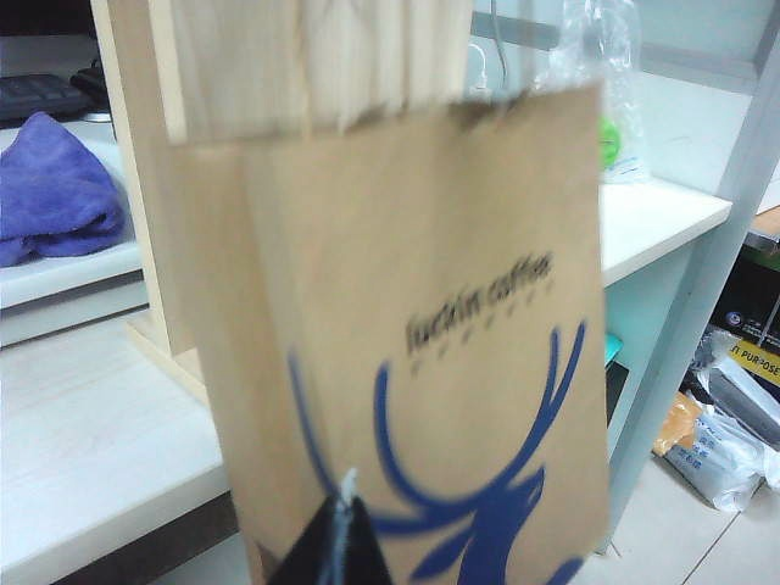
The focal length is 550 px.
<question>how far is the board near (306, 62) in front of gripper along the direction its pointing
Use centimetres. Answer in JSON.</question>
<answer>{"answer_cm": 21.8}</answer>
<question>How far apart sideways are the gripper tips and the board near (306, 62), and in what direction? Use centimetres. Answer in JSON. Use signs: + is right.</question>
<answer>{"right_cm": -3.7}</answer>
